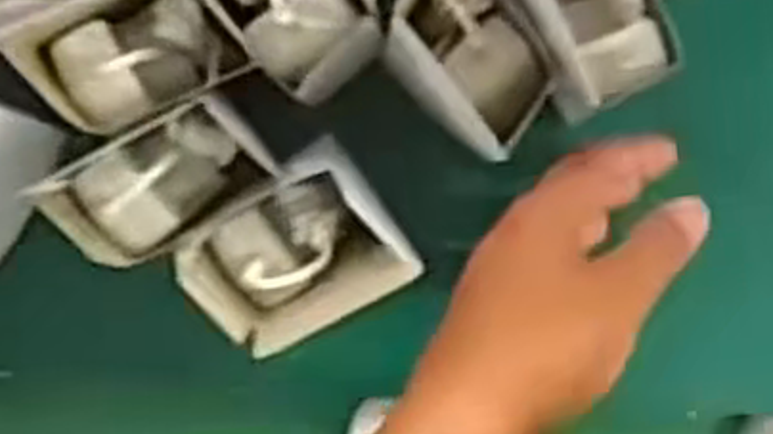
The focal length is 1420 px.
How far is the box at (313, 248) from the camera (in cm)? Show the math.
Edge pixels: (209, 320), (380, 199)
Physical size ≈ 7.7 cm
Size in pixels = √((380 − 209)² + (320 − 199)²) = 209 px
Depth = focal length × physical size ÷ size in pixels = 1420 × 7.7 ÷ 209 = 52.3 cm
